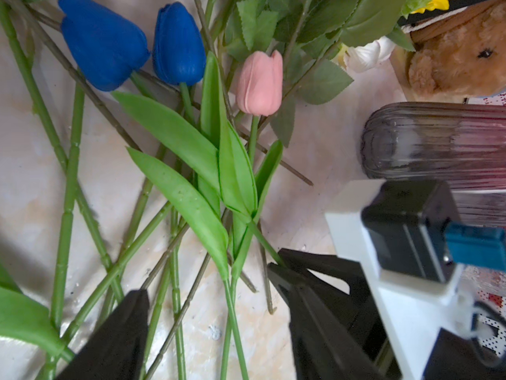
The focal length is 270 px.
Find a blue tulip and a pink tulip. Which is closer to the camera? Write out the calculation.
Blue tulip: at (107, 42), depth ≈ 12.7 cm
Pink tulip: at (259, 84), depth ≈ 18.3 cm
Compare the depths: 12.7 < 18.3
Closer: blue tulip
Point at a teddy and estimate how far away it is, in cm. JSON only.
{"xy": [470, 54], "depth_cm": 32.4}
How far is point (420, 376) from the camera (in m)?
0.134
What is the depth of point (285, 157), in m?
0.264
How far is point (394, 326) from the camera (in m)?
0.129
